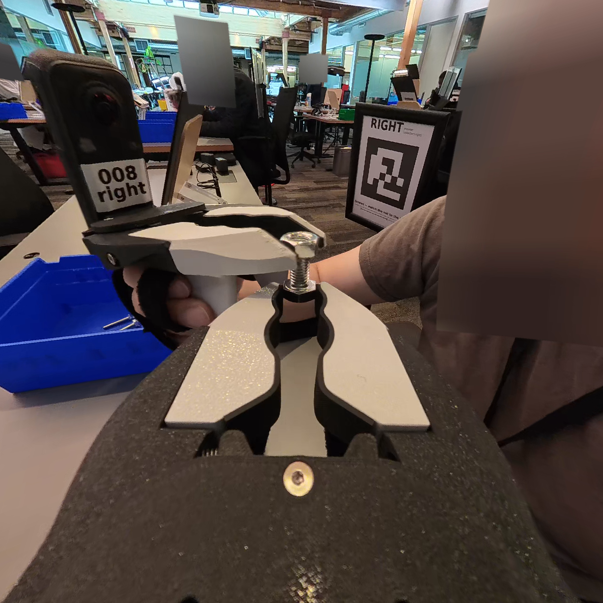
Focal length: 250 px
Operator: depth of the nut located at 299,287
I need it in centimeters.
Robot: 12.6 cm.
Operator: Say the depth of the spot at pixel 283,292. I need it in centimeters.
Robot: 12.6 cm.
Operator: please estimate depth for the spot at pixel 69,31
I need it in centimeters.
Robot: 454.0 cm.
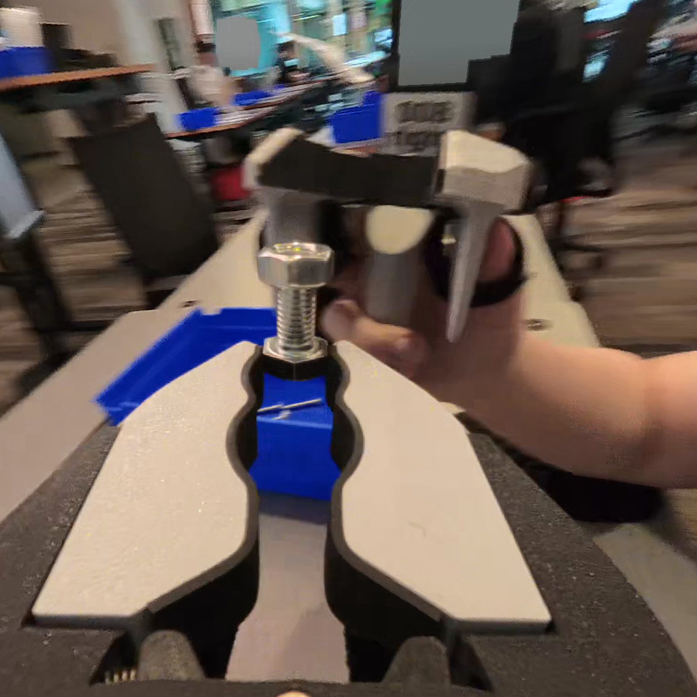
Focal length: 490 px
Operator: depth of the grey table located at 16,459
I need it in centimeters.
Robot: 54.2 cm.
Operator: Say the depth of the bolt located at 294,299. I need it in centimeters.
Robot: 11.8 cm.
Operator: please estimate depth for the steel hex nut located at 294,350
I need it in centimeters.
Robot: 12.4 cm.
